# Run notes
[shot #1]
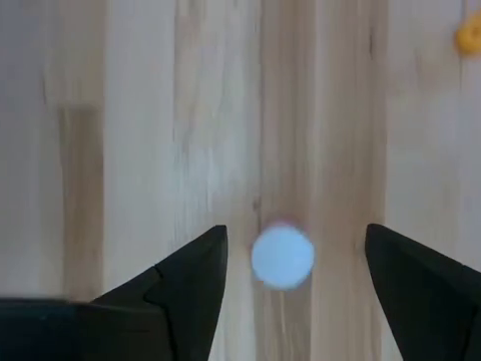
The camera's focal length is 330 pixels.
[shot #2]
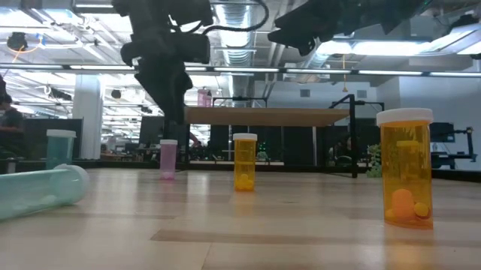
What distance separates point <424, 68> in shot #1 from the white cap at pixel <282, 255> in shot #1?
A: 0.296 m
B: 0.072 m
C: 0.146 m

C

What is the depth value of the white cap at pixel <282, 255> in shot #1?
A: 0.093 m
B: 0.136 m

B

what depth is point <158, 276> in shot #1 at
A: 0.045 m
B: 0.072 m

B

